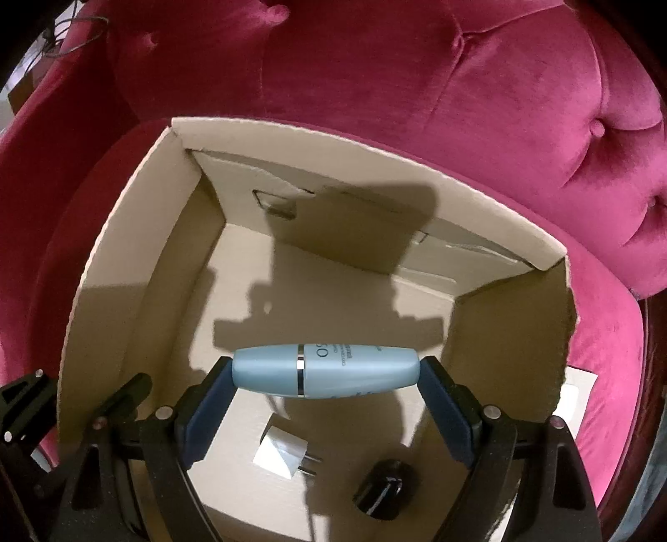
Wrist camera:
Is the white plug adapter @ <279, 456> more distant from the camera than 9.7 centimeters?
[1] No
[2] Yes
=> 2
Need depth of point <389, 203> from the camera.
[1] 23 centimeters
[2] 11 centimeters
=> 2
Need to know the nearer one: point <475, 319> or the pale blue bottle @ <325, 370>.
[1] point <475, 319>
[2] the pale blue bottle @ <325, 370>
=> 2
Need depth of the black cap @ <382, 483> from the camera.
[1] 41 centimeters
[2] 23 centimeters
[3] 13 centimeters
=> 3
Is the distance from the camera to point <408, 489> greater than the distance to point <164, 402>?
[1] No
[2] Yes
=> 1
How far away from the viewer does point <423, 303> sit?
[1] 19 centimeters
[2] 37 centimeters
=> 1
